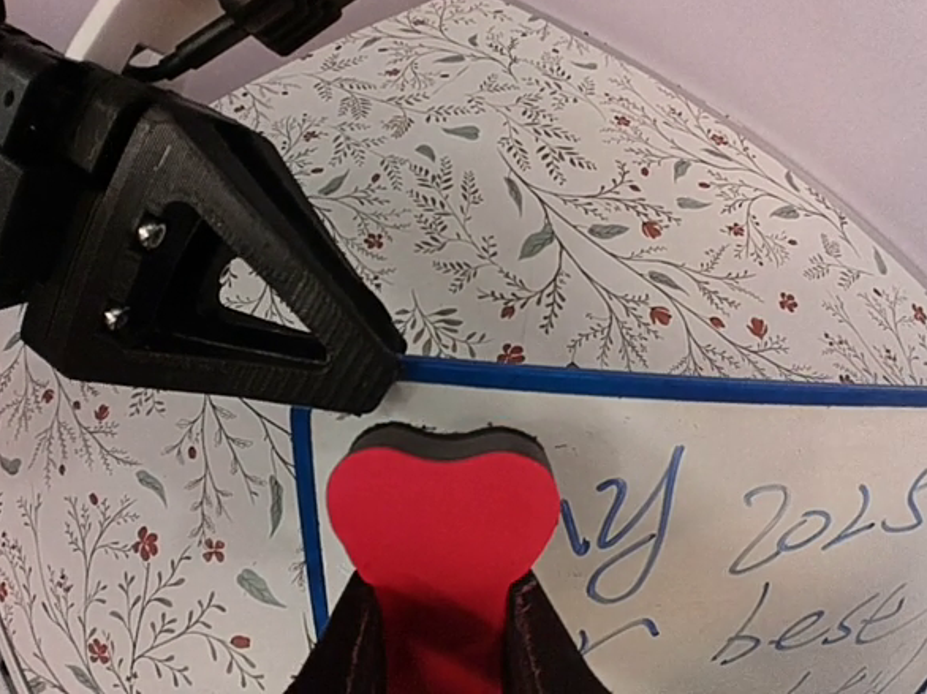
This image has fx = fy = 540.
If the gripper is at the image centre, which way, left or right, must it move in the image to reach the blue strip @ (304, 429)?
Left
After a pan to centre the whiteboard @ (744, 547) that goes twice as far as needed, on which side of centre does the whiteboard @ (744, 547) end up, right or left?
Left
